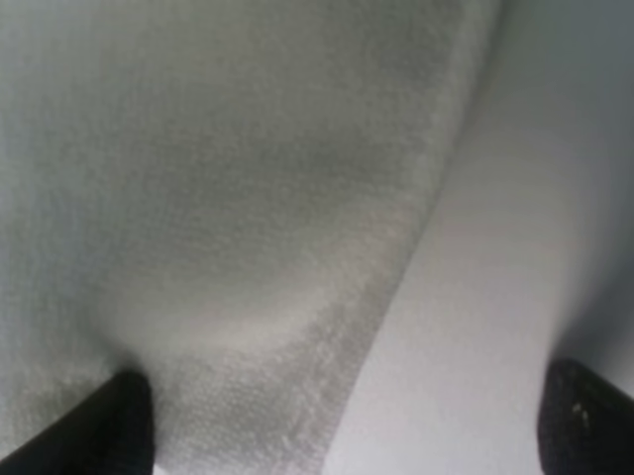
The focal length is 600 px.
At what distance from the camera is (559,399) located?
110 mm

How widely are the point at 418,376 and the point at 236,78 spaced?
0.06 metres

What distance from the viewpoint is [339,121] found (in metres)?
0.09

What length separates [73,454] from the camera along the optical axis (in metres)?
0.09

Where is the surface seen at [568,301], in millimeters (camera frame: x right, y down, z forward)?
(41, 10, 101)

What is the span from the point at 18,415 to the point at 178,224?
0.170 feet

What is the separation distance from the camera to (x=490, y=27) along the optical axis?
8.6 cm

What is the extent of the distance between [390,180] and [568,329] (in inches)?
1.58

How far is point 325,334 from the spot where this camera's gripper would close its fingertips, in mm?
22

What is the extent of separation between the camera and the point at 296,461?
0.12 meters

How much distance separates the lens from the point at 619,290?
0.329ft

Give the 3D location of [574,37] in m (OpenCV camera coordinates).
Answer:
(0.035, -0.029, 0.085)

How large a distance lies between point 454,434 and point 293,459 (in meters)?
0.03

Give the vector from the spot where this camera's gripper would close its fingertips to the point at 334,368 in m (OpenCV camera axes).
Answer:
(-0.001, -0.007, -0.015)

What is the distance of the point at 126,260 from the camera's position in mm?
103

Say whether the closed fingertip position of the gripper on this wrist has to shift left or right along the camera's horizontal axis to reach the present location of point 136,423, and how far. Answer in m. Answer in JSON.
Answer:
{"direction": "left", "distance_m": 0.038}

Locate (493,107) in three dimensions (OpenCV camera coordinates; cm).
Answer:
(2.5, -2.0, 9.0)

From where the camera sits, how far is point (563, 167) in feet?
0.30

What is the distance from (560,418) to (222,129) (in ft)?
0.26

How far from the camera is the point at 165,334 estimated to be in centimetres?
10.8

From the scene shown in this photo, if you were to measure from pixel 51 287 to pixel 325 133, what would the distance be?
55 millimetres
